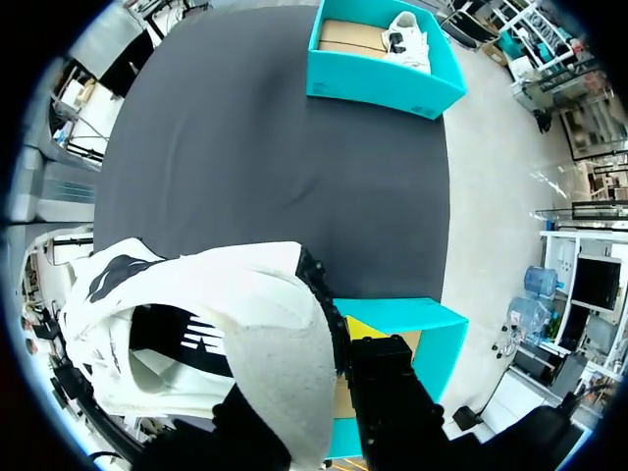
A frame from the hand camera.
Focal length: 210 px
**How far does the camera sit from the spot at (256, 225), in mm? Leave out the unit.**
358

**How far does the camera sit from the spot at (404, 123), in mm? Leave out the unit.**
377

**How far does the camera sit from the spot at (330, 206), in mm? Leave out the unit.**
370

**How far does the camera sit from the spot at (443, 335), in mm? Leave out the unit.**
322

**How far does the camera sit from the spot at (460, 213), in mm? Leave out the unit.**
1199

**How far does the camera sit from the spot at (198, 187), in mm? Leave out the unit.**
342

